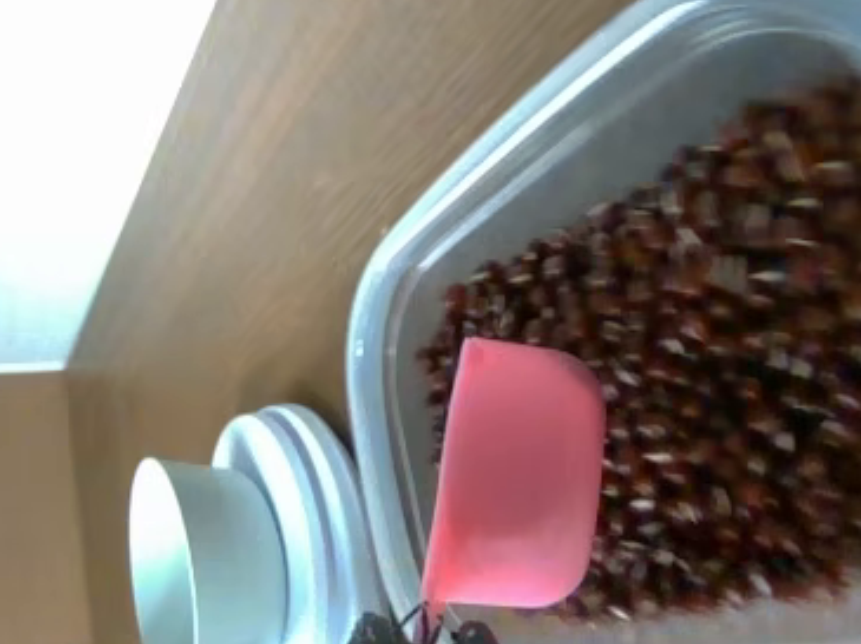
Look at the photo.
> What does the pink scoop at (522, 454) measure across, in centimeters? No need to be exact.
2 centimeters or so.
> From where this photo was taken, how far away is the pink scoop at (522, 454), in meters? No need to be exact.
Looks like 0.10 meters.
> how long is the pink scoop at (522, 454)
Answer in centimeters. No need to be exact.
I'd put the pink scoop at (522, 454) at 4 centimeters.
